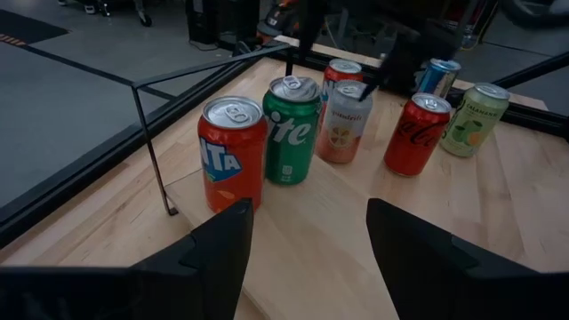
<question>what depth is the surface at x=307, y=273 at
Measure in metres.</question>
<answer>0.290 m</answer>
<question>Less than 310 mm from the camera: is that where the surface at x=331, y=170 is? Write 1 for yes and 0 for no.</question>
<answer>0</answer>
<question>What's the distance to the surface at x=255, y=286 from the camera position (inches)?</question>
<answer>10.8 in</answer>
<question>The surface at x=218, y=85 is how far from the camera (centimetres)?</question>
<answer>63.3 cm</answer>
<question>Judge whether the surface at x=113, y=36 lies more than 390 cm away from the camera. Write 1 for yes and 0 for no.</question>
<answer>0</answer>
